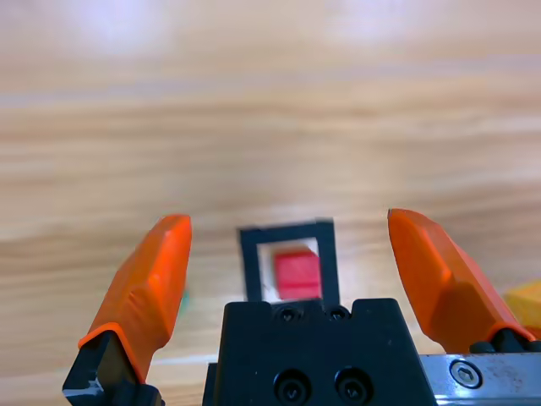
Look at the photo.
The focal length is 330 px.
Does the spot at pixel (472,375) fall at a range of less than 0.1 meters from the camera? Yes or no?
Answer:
yes
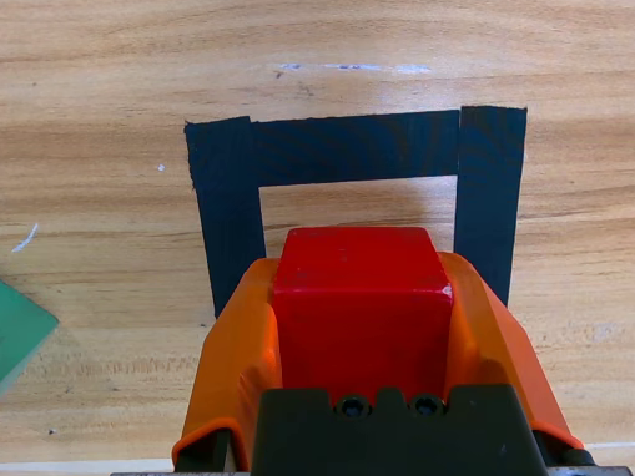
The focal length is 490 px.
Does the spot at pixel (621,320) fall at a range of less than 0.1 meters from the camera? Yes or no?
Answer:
no
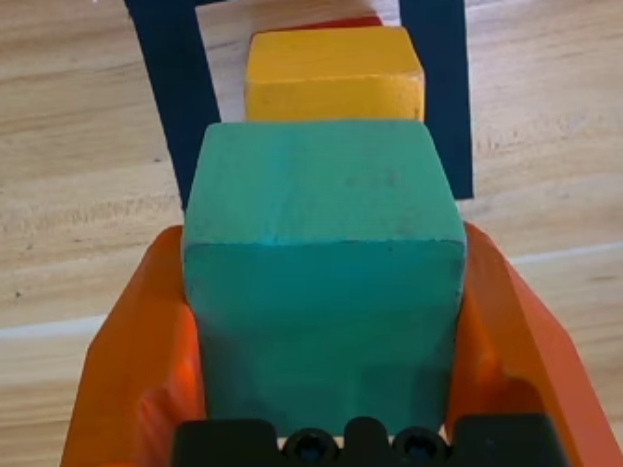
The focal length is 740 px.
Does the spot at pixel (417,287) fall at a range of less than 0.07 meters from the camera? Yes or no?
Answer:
no
